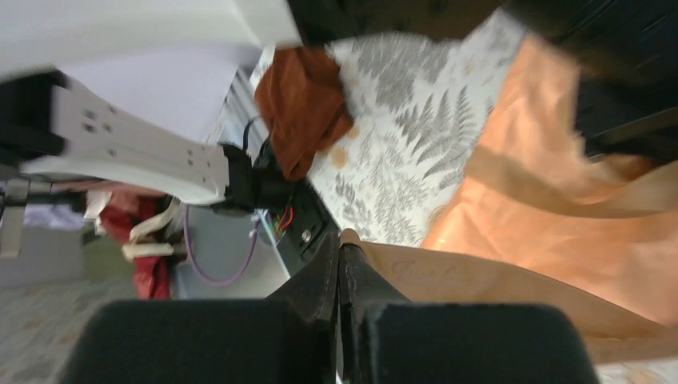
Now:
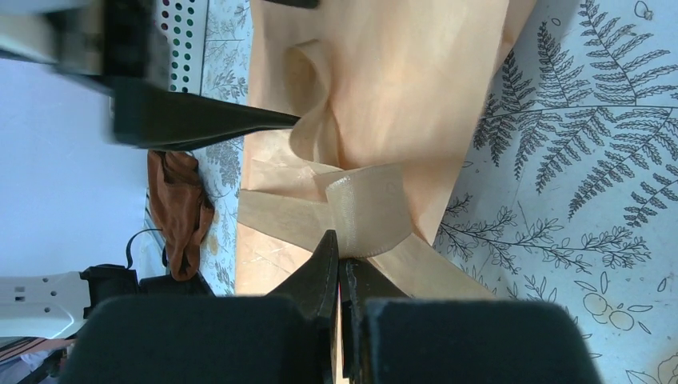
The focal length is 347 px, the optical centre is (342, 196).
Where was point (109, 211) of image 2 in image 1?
[197, 79]
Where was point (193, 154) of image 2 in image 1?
[333, 56]
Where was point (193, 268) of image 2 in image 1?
[303, 171]
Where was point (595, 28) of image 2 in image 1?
out of view
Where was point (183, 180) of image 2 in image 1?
[327, 83]
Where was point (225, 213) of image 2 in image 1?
[371, 133]
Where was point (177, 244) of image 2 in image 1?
[295, 144]
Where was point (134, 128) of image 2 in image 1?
moved
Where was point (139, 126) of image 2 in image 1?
moved
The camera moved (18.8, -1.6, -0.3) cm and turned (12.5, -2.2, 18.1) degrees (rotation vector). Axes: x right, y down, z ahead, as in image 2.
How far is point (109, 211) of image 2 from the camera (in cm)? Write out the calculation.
In image 1: (197, 79)
Lens distortion: small
Corrected for the turn = (197, 79) rotated by (-12.5, 2.2, -18.1) degrees = (201, 204)
Shift in x = 201 - 109 = 92 px
Pixels from centre = 201 - 342 = -141 px
Depth = (focal length × move right - pixels from centre × move ahead) / shift = (347 × 18.8 - (-141) × (-0.3)) / 92 = (6523.6 - 42.3) / 92 = 6481.3 / 92 = 70.4 cm
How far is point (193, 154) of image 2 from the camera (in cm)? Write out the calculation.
In image 1: (333, 56)
Lens distortion: small
Corrected for the turn = (333, 56) rotated by (-12.5, 2.2, -18.1) degrees = (317, 144)
Shift in x = 317 - 193 = 124 px
Pixels from centre = 317 - 342 = -25 px
Depth = (focal length × move right - pixels from centre × move ahead) / shift = (347 × 18.8 - (-25) × (-0.3)) / 124 = (6523.6 - 7.5) / 124 = 6516.1 / 124 = 52.5 cm
